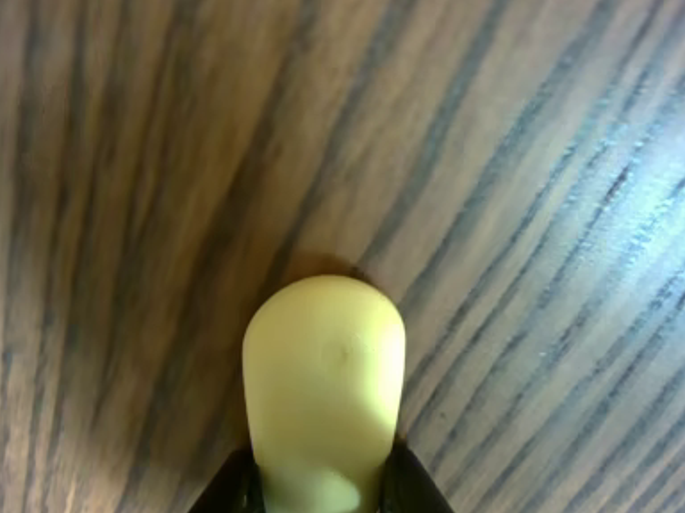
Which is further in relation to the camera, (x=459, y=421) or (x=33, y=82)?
(x=459, y=421)

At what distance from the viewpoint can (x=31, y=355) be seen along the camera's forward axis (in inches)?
3.30

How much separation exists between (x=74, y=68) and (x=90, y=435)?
0.188 ft

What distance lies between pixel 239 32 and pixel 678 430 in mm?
87

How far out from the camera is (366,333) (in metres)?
0.078

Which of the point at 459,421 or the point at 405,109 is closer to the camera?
the point at 405,109

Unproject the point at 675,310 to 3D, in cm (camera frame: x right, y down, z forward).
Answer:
(4.6, 0.8, 8.2)

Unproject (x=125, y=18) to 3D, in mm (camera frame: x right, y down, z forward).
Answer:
(-24, -27, 64)

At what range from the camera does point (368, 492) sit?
0.289 feet

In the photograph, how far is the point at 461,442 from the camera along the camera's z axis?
92mm

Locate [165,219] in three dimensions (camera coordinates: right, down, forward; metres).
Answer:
(-0.023, -0.005, 0.075)

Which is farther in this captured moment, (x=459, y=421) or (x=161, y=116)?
(x=459, y=421)

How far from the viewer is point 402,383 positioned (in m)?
0.086

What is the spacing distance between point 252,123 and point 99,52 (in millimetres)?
19

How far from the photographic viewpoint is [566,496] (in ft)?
0.322

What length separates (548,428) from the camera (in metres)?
0.091

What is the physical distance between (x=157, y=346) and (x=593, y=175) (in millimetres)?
63

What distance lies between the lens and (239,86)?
0.068 metres

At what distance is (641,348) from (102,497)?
90 millimetres

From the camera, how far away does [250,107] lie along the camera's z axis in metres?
0.069
